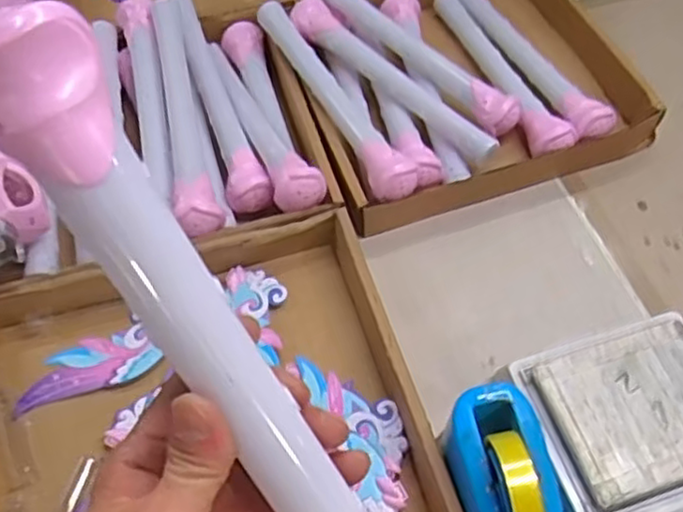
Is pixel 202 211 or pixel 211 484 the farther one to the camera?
pixel 202 211

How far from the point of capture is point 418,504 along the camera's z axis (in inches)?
22.55

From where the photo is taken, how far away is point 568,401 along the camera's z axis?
55.3 cm

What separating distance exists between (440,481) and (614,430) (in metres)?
0.144

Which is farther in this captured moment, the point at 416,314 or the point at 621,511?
the point at 416,314

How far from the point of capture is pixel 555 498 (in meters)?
0.501

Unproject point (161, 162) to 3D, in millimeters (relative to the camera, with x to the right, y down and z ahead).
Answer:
(-188, -98, 730)

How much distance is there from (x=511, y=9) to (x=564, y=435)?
0.674 meters

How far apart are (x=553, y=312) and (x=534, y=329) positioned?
0.100 feet

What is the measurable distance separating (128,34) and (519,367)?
0.604 meters

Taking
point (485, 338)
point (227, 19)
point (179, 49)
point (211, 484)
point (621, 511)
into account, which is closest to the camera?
point (211, 484)

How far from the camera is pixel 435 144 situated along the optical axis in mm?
782

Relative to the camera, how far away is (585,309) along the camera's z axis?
68.6 cm

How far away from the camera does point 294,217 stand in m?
0.714

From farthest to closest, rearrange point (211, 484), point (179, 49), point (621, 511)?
point (179, 49) → point (621, 511) → point (211, 484)

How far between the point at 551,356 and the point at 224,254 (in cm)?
33.6

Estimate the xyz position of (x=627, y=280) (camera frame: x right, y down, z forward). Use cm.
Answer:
(30.0, 2.6, 70.3)

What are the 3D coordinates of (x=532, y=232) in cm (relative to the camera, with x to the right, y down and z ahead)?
(20.9, -2.6, 73.6)

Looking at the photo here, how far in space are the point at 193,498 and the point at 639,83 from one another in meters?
0.743

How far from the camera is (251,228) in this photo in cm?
71.5

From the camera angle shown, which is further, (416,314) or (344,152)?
(344,152)

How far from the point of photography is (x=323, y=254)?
2.386 ft

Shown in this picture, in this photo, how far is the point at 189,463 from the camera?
0.243 meters
